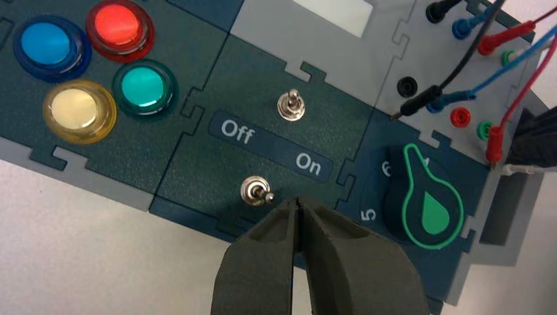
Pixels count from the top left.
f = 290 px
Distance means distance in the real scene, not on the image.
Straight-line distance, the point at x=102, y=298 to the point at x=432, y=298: 0.202 meters.
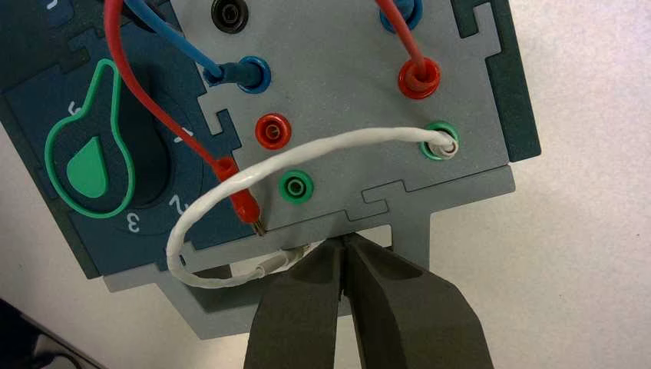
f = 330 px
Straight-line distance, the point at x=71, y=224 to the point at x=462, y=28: 0.197 meters.
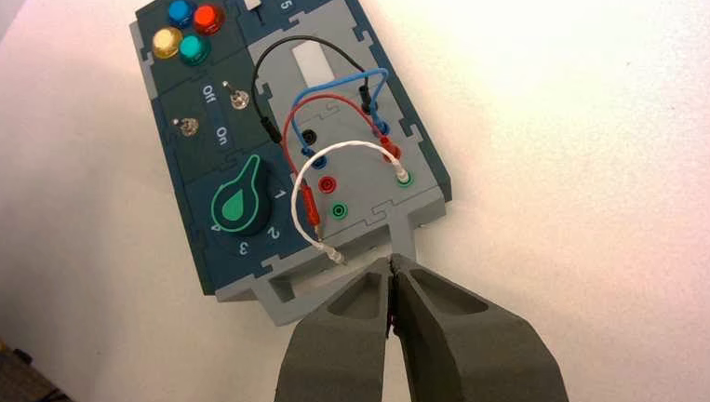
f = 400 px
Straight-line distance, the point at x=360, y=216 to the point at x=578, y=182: 0.200 meters.
